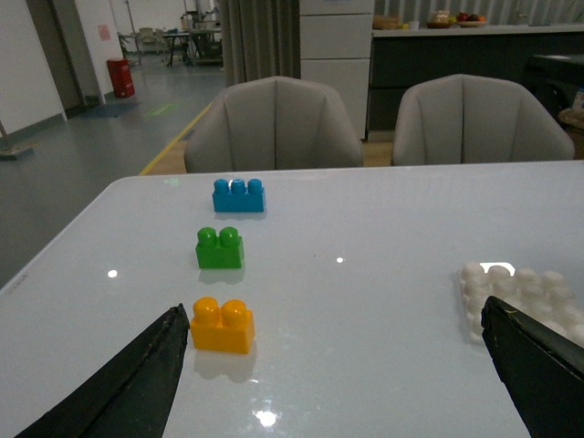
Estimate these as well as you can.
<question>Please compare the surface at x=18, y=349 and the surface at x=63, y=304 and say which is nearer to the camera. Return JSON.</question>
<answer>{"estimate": "surface at x=18, y=349"}</answer>
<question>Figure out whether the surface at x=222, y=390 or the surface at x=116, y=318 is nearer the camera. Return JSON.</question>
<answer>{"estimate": "surface at x=222, y=390"}</answer>
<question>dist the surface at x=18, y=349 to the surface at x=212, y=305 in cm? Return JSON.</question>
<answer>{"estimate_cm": 25.1}</answer>
